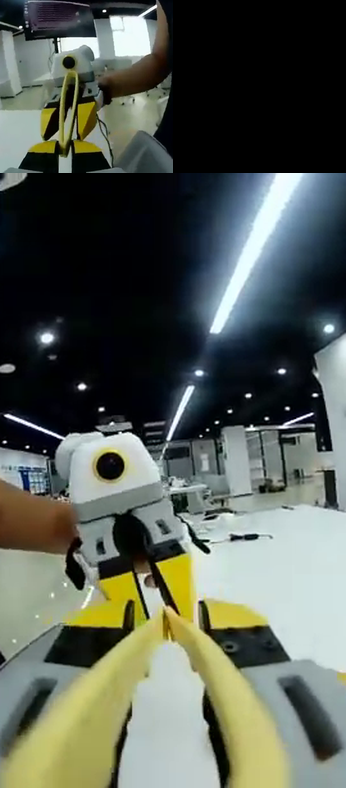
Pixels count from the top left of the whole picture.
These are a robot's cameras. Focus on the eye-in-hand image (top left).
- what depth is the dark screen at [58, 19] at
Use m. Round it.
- 0.79 meters
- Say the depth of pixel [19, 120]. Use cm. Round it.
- 71 centimeters
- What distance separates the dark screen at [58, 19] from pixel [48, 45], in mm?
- 3923 millimeters
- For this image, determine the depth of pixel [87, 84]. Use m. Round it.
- 0.21 meters
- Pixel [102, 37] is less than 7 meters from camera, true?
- yep
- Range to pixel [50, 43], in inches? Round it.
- 170 inches
